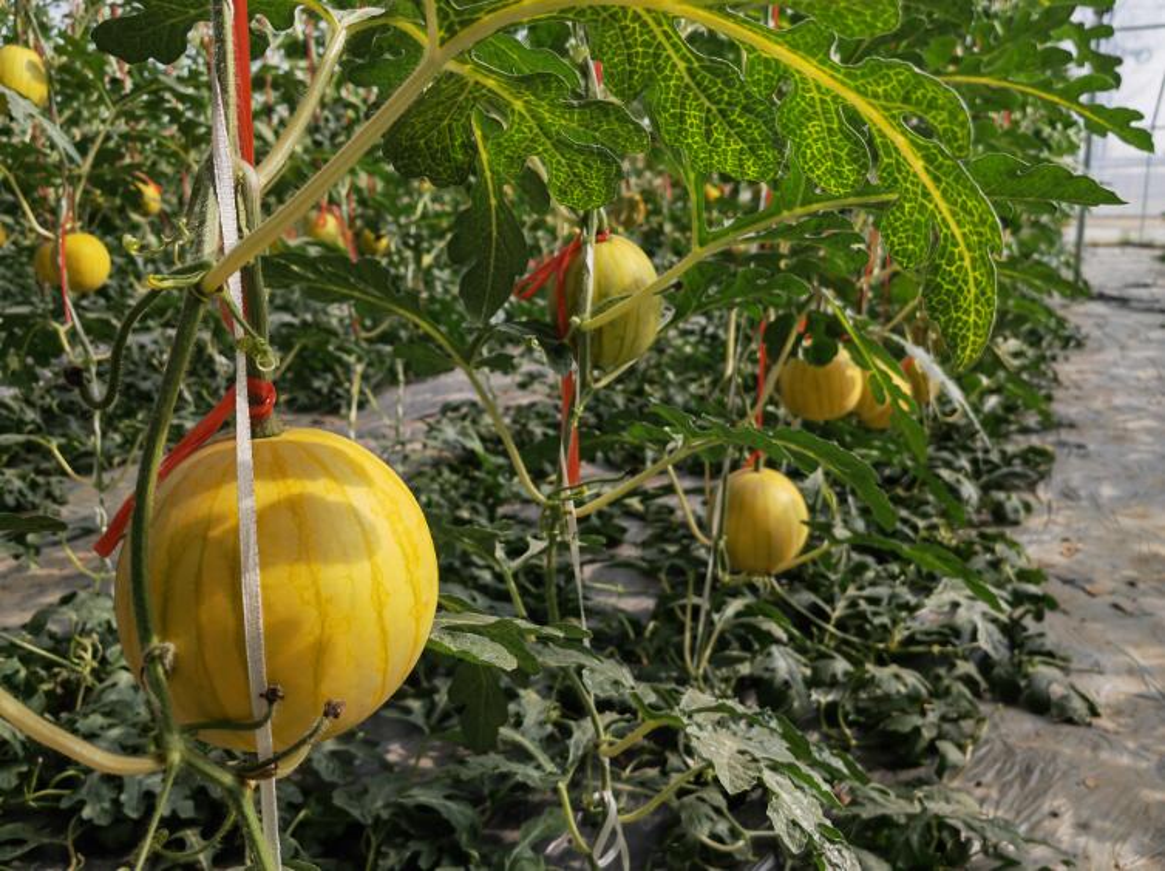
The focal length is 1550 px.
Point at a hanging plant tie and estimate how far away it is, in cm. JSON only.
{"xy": [563, 314], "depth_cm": 134.2}
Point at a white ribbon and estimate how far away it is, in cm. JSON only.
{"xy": [247, 484], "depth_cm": 72.0}
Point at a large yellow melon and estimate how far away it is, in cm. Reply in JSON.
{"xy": [306, 584], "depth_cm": 74.4}
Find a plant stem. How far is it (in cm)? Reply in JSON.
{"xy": [149, 496], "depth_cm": 70.0}
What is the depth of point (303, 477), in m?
0.762
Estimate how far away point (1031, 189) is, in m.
1.068
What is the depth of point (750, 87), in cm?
80.6
